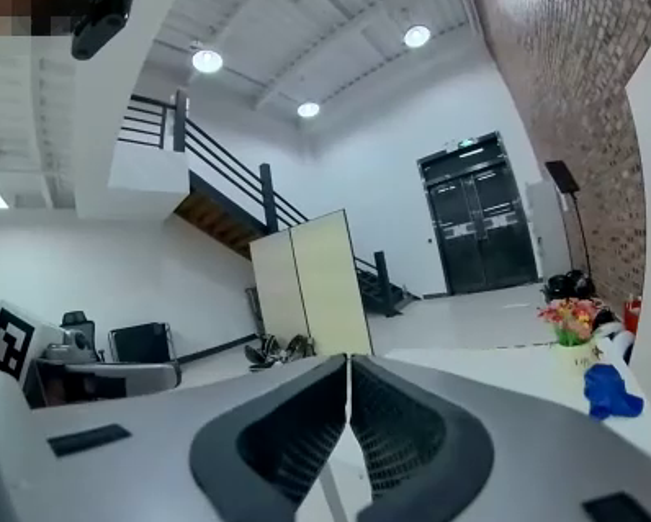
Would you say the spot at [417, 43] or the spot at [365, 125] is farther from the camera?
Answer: spot at [365, 125]
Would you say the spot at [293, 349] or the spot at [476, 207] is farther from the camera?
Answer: spot at [476, 207]
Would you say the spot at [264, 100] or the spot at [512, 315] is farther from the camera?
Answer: spot at [264, 100]
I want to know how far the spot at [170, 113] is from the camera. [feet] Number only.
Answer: 10.3
